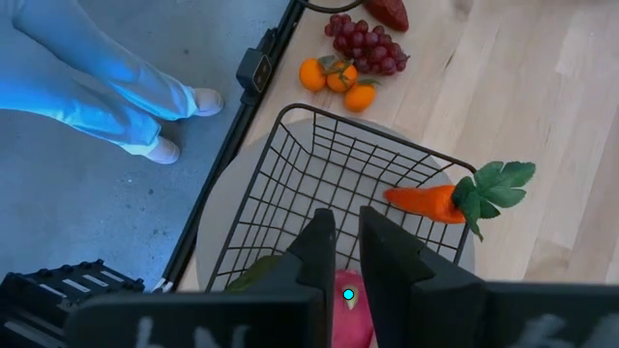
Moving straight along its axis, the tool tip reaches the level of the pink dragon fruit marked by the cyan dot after 167 mm.
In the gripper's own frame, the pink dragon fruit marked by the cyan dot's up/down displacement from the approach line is 180 mm down.
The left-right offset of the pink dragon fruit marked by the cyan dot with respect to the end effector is 31 mm to the right.
